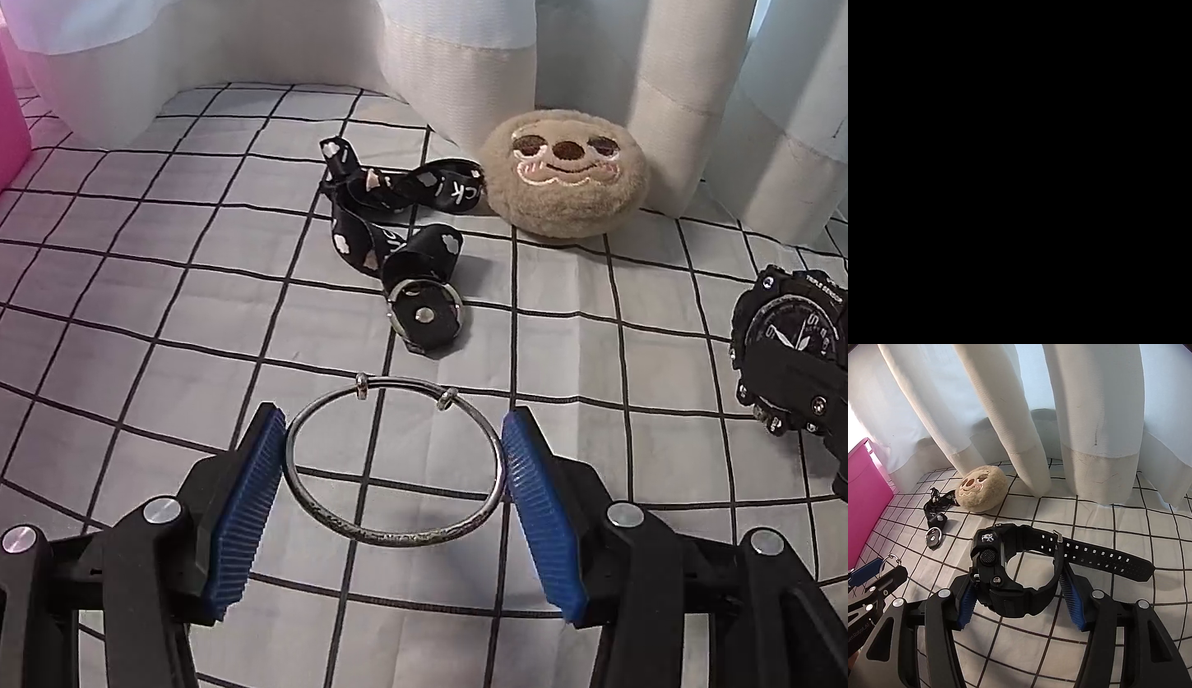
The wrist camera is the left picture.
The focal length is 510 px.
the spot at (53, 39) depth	19cm
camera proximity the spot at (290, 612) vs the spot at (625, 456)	the spot at (290, 612)
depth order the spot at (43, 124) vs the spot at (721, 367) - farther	the spot at (43, 124)
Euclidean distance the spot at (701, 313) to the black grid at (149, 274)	26cm
